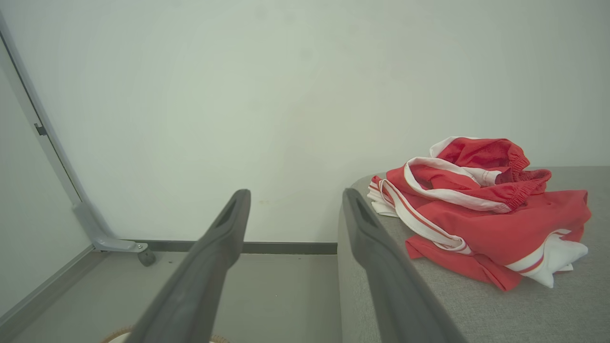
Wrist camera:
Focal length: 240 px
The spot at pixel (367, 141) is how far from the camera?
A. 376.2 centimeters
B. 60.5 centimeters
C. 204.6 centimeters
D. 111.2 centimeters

B

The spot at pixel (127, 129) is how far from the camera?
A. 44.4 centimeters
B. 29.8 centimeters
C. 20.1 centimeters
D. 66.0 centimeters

D

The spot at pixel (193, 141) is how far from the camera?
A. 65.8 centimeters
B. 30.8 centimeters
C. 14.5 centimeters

A

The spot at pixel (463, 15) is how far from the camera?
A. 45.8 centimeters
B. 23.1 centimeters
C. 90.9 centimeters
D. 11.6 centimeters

A

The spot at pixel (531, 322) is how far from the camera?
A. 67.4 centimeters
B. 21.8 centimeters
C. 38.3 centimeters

B

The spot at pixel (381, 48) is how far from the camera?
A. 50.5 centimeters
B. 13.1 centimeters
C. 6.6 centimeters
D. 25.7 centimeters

A

